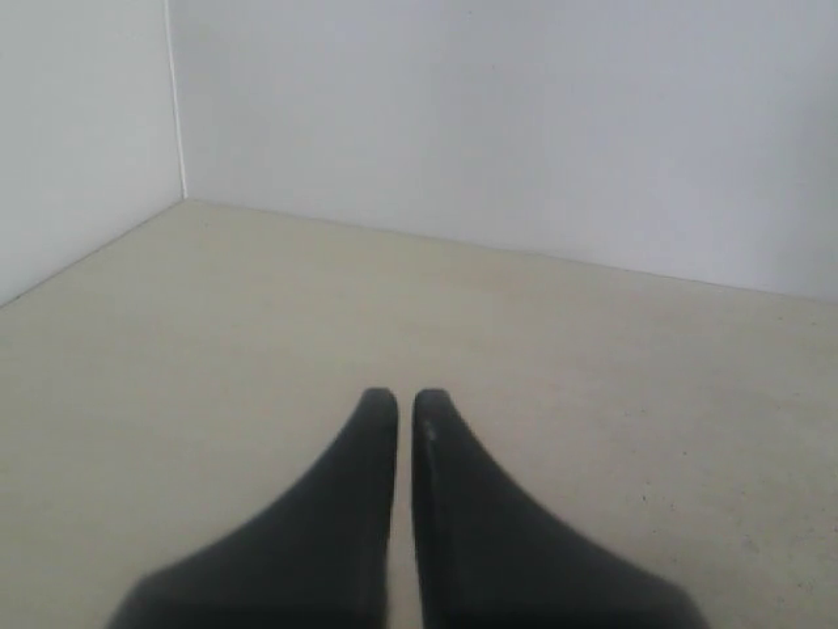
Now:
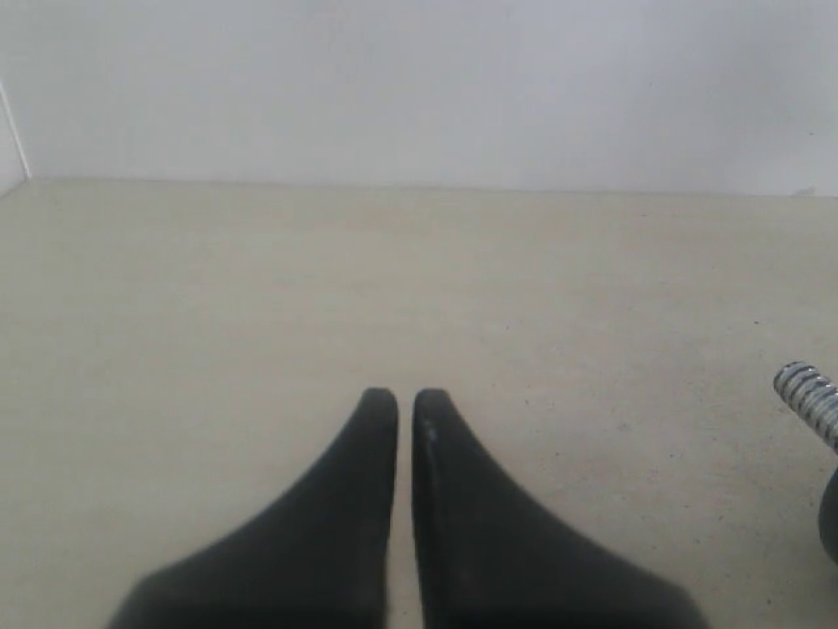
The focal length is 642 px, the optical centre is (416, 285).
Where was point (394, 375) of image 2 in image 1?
[509, 444]
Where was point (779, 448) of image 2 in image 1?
out of view
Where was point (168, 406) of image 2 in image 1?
[291, 435]
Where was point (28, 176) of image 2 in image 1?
[184, 196]
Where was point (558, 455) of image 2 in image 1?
[678, 563]
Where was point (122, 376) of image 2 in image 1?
[252, 398]
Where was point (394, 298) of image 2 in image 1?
[513, 364]
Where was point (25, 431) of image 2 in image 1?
[163, 436]
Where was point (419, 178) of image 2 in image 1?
[545, 247]
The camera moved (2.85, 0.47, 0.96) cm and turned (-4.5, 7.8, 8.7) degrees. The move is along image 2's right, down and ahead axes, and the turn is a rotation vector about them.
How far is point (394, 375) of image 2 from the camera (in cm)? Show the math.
Same point in image 1: (509, 444)
Lens distortion: small
Without the rotation = (509, 444) rotated by (4.5, -7.8, -8.7) degrees = (439, 381)
Shift in x = 439 - 394 = 45 px
Pixels from centre = 439 - 416 = 23 px
Depth = (focal length * move right - pixels from centre * move ahead) / shift = (642 * 2.85 - 23 * 0.96) / 45 = (1829.7 - 22.08) / 45 = 1807.62 / 45 = 40.2 cm
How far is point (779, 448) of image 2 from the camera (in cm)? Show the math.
Same point in image 1: out of view, so can't triangulate
Estimated depth: about 35.5 cm
